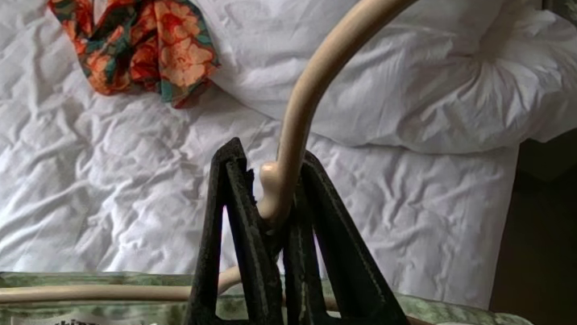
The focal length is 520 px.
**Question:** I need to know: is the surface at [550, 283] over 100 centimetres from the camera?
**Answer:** Yep

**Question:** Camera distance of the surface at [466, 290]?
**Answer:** The z-distance from the camera to the surface at [466, 290] is 90.3 centimetres.

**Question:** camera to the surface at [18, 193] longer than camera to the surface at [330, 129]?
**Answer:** Nope

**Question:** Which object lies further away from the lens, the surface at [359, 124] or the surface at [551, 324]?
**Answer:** Between the surface at [359, 124] and the surface at [551, 324], the greater distance from the camera belongs to the surface at [551, 324].

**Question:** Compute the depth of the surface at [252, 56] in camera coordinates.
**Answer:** The surface at [252, 56] appears at a camera distance of 92.3 centimetres.

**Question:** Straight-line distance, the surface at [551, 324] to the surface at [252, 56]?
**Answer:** From the surface at [551, 324] to the surface at [252, 56] it is 134.5 centimetres.

